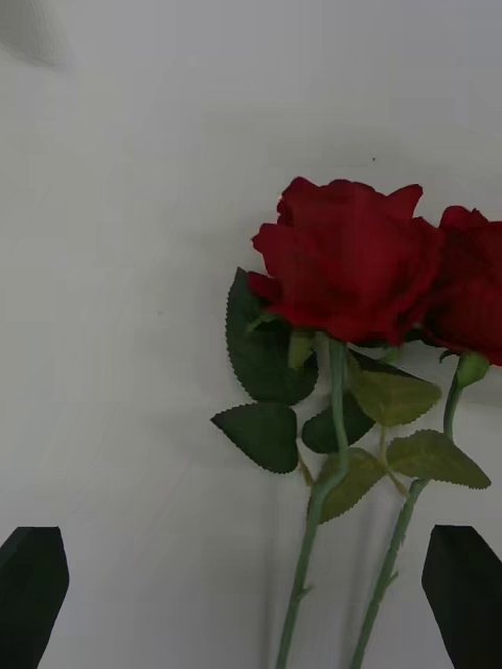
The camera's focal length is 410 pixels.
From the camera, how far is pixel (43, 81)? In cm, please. 18.8cm
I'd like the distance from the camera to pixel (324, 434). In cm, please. 21.9cm
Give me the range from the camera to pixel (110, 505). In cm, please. 21.5cm
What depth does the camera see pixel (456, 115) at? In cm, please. 21.8cm
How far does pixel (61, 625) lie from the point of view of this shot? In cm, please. 21.9cm
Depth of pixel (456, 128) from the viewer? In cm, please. 21.8cm
